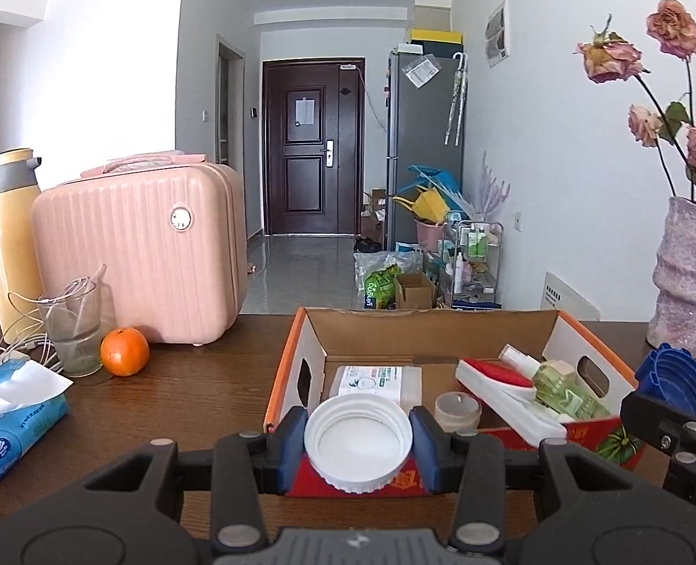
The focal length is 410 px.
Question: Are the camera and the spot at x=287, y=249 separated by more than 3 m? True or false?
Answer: True.

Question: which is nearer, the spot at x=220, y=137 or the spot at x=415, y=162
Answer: spot at x=415, y=162

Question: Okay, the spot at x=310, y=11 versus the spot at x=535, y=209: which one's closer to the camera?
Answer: spot at x=535, y=209

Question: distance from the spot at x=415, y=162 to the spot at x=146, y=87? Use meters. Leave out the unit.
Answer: 2.01

